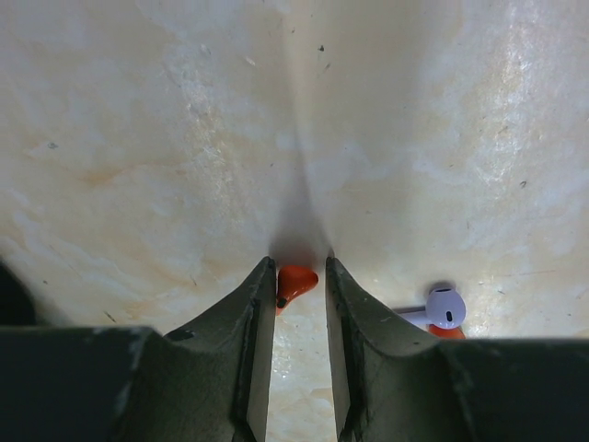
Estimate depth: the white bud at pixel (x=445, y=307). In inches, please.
5.7 in

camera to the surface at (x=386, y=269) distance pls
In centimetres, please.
14.8 cm

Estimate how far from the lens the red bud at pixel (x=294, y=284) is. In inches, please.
5.9 in

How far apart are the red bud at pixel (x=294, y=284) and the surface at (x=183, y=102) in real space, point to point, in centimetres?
8.1 cm

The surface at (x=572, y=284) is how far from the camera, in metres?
0.143 m

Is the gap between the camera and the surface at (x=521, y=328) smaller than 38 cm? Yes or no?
yes

